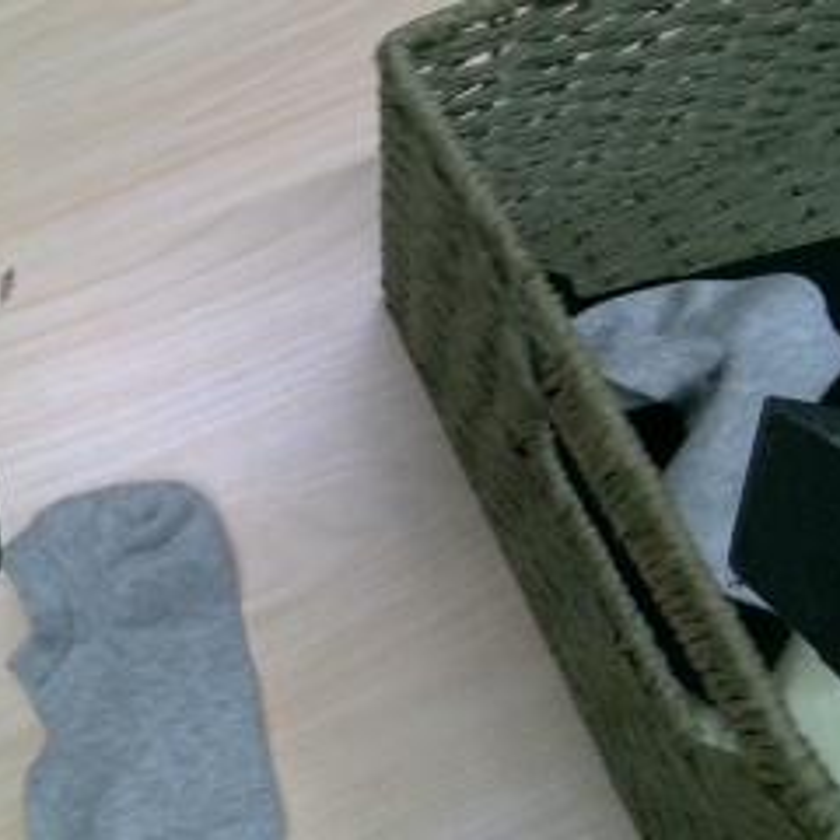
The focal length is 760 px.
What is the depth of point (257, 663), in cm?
24.8
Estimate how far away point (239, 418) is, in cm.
27.5
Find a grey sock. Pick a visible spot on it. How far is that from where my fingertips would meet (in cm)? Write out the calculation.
Where the fingertips would meet: at (379, 433), depth ≈ 11.2 cm
Grey sock: at (134, 670), depth ≈ 24.9 cm
Forward = object depth − fingertip depth = 24.9 − 11.2 = 13.7 cm
Right of the fingertips ≈ -6.8 cm
Down from the fingertips ≈ 8.0 cm
Total distance = √(forward² + right² + down²) = √(13.7² + (-6.8)² + 8.0²) = 17.3 cm
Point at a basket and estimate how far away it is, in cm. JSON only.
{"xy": [635, 141], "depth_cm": 25.7}
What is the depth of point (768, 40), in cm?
23.2
